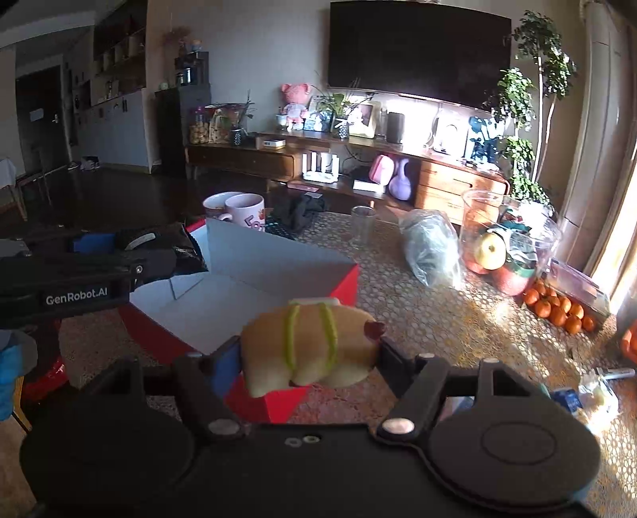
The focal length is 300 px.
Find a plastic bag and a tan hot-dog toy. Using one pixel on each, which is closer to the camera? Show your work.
Plastic bag: at (430, 240), depth ≈ 50.9 cm
Tan hot-dog toy: at (326, 342), depth ≈ 12.3 cm
Compare the depths: 12.3 < 50.9
Closer: tan hot-dog toy
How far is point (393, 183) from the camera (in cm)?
171.8
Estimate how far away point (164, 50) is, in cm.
211.0
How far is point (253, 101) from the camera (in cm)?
214.6
